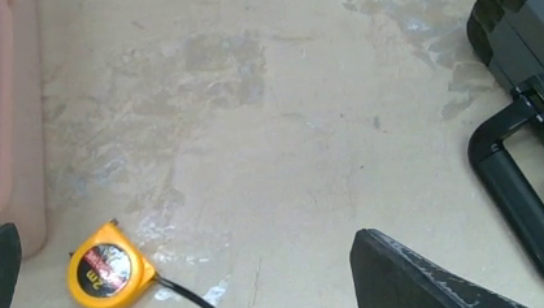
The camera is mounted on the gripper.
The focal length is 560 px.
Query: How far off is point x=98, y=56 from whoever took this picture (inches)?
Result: 20.1 inches
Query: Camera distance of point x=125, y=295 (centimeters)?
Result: 39.2 centimeters
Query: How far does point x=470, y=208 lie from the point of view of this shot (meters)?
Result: 0.440 meters
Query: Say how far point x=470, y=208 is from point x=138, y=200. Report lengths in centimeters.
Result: 25.7 centimeters
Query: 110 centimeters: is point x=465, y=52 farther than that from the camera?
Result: no
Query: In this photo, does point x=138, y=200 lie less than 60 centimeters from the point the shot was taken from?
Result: yes
